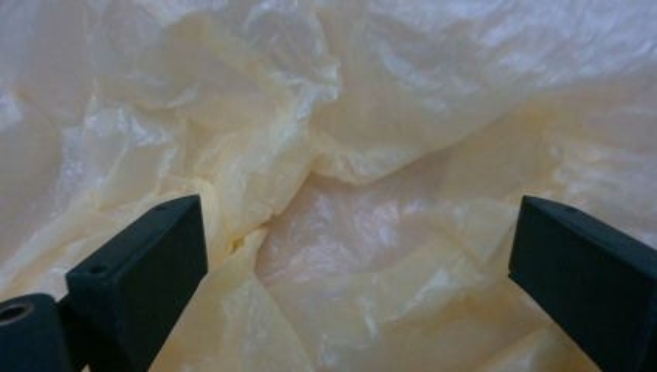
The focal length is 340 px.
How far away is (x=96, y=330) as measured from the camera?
0.058 m

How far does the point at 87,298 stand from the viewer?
57 millimetres

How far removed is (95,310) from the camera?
5.7 cm
